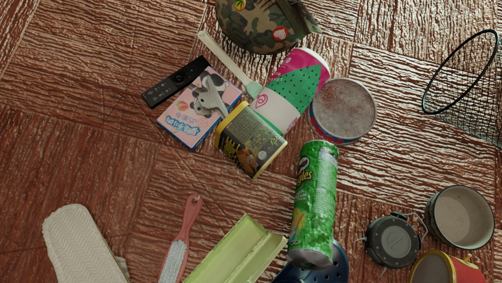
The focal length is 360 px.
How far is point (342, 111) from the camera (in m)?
0.697
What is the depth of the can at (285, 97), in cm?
68.0
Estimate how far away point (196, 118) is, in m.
0.681
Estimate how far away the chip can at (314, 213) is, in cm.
60.9
